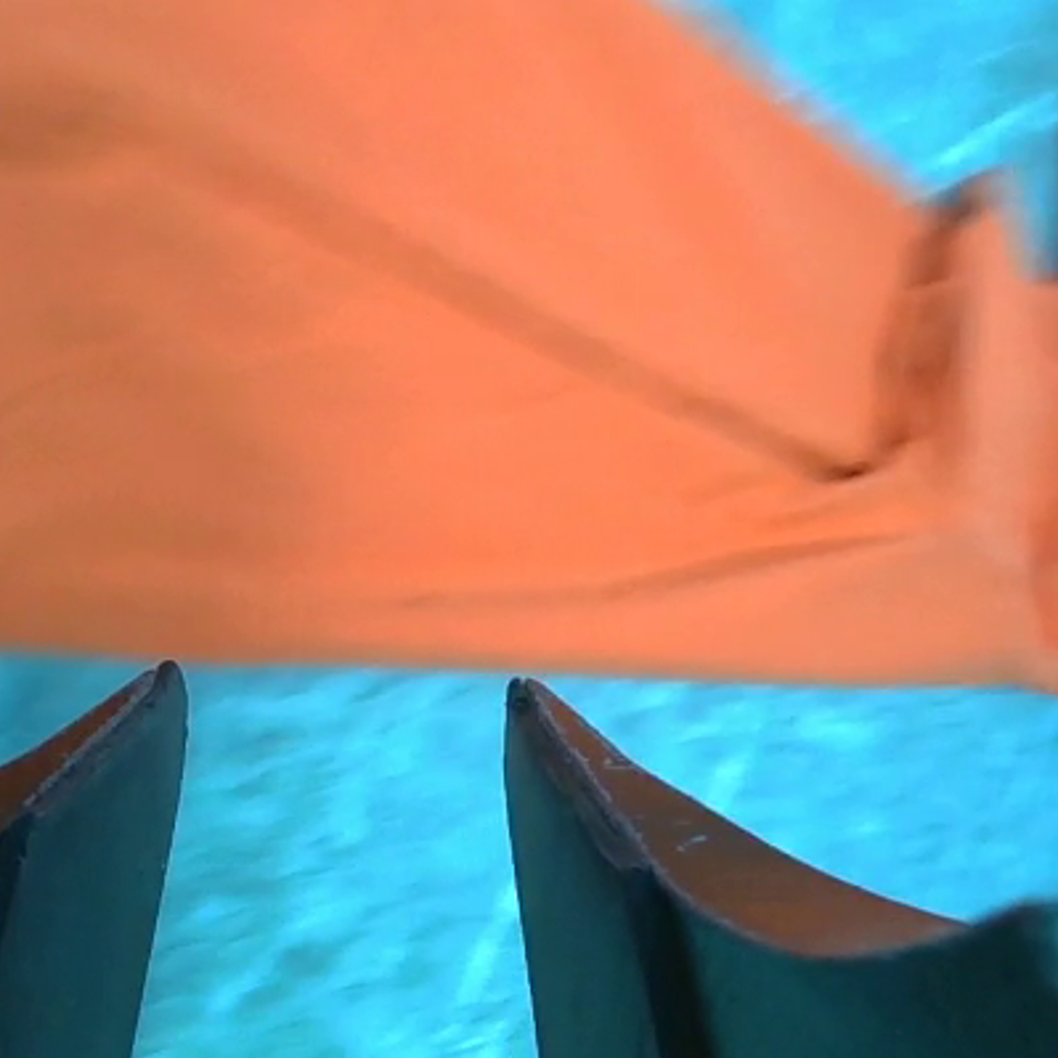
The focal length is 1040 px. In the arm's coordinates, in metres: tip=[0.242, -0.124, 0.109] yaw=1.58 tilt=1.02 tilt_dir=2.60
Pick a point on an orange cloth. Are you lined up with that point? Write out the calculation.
Orange cloth: pixel (194, 295)
Spot straight below the gripper: (79, 634)
Error right in the picture ≈ 0.025 m
Error up in the picture ≈ 0.073 m
Picture right, in the arm's axes = (cos(yaw), sin(yaw)) = (cos(1.58), sin(1.58)) = (-0.009, 1.000)
Picture up, in the arm's axes = (-sin(yaw), cos(yaw)) = (-1.000, -0.009)
Move = error right × picture right + error up × picture up = 0.025 × (-0.009, 1.000) + 0.073 × (-1.000, -0.009) = (-0.073, 0.024) m
Target = tip + move = (0.242, -0.124) + (-0.073, 0.024) = (0.169, -0.100) m
Distance to move = √((-0.073)² + 0.024²) = 0.077 m
Lined up (within 0.02 m)? 0.077 ≥ 0.02, so no
